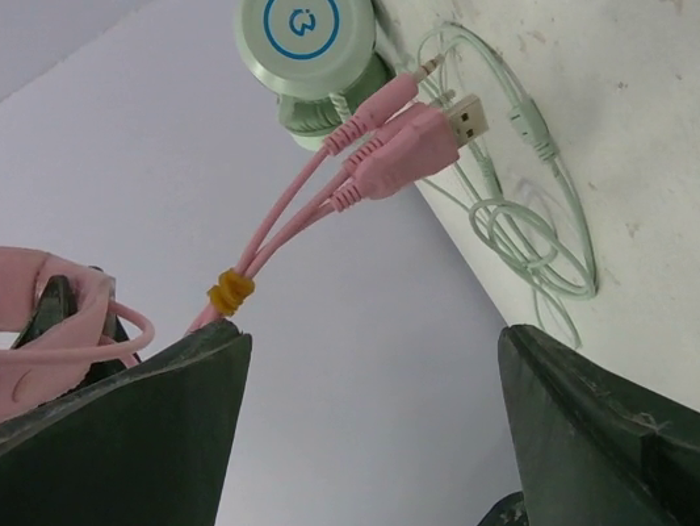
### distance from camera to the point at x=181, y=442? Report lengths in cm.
10.5 cm

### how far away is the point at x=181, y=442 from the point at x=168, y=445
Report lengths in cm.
0.7 cm

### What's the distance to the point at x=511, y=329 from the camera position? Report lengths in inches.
5.4 in

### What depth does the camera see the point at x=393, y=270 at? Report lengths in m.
0.761 m

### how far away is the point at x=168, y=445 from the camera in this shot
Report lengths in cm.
9.8 cm

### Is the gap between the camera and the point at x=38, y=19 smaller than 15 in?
No

